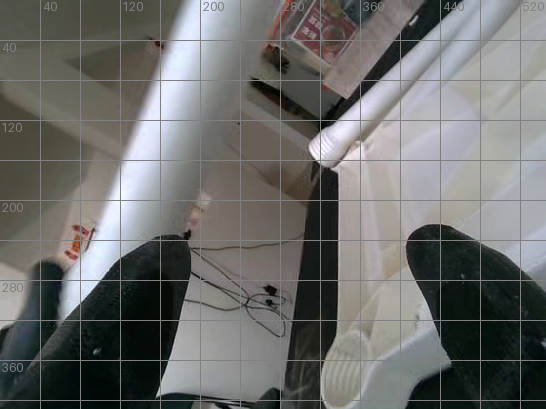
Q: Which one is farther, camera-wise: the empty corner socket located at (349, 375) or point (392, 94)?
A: Point (392, 94), it's more distant.
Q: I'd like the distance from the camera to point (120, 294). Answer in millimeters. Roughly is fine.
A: It's 66 millimetres away.
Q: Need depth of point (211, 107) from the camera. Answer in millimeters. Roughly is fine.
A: Somewhere near 155 millimetres.
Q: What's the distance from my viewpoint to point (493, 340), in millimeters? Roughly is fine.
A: Depth: 66 millimetres.
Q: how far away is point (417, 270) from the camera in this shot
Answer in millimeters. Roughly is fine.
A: Roughly 94 millimetres from the viewpoint.
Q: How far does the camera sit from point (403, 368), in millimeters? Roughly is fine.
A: Depth: 203 millimetres.
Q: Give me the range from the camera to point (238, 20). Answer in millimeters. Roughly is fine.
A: The camera is 151 millimetres from point (238, 20).
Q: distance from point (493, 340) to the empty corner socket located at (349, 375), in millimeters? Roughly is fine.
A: The distance is about 180 millimetres.
